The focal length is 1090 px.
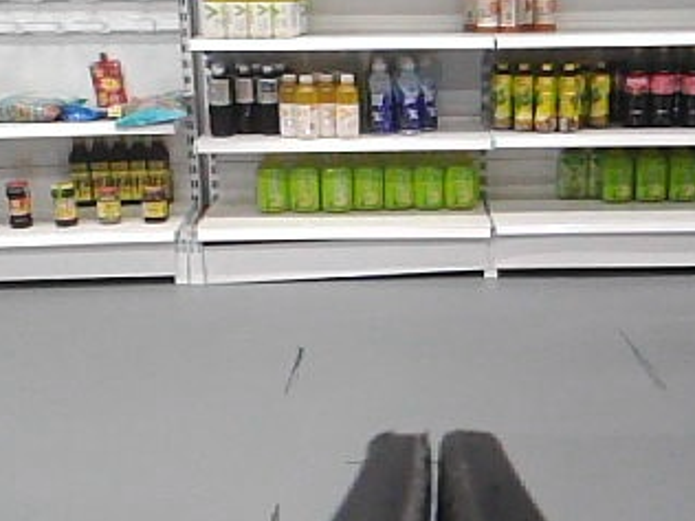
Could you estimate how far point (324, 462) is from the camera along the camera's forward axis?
2141 millimetres

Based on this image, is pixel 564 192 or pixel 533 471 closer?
pixel 533 471

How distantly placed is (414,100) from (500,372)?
1.002 m

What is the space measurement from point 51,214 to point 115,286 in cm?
39.7

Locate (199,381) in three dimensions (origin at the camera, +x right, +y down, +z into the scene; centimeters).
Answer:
(-33.9, 27.8, 253.8)

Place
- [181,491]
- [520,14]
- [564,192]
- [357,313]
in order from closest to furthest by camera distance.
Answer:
[181,491]
[357,313]
[520,14]
[564,192]

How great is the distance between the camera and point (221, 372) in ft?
8.497

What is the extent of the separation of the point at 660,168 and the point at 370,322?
1.109 metres

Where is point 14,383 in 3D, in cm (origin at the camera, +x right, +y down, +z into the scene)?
(-75.7, 28.1, 257.4)

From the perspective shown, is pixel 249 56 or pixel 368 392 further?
pixel 249 56

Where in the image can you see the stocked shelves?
(462,40)

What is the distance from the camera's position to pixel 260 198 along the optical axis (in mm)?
3352

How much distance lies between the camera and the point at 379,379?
8.254ft

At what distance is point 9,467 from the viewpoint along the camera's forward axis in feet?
7.123

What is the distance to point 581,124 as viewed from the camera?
324.4 cm

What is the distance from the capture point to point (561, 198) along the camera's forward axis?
3.461m

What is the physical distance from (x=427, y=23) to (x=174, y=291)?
1118 millimetres

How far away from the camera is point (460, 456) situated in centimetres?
11.1
